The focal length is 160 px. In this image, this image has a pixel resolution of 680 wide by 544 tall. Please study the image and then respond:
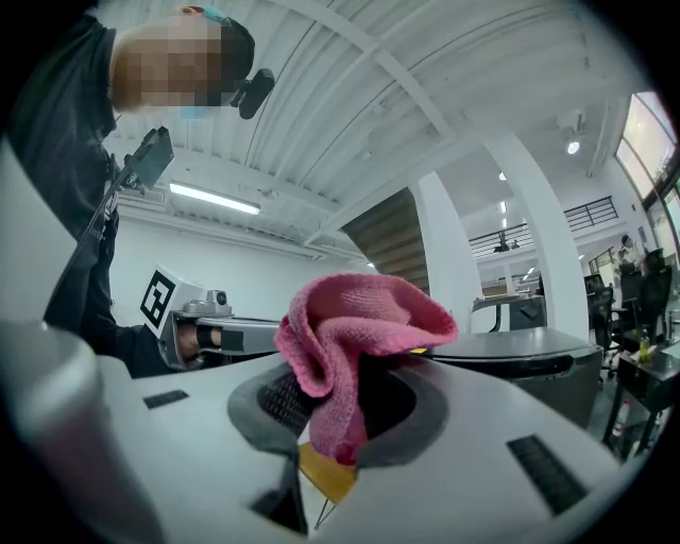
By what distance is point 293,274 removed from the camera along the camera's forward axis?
3493mm

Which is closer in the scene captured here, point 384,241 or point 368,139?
point 368,139

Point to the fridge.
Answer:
(532, 356)

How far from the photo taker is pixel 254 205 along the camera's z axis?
188.1 cm

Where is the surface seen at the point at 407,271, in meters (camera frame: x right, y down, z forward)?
(1.310, 0.049, 2.859)

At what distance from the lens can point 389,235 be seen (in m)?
2.538

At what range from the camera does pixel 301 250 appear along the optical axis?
3.298 meters

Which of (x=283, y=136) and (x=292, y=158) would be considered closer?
(x=283, y=136)

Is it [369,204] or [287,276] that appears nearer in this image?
[369,204]

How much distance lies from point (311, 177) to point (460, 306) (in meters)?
2.407

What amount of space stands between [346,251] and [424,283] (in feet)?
5.796

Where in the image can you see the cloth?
[355,339]

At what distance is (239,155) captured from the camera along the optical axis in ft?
4.800

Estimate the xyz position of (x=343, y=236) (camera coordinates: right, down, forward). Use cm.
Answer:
(11.6, -61.0, 297.0)

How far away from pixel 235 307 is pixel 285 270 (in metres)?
1.268

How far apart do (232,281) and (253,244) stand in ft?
2.676

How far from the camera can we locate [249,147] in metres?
1.377

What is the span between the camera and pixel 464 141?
3.197ft

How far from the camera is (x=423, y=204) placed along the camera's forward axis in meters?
1.465
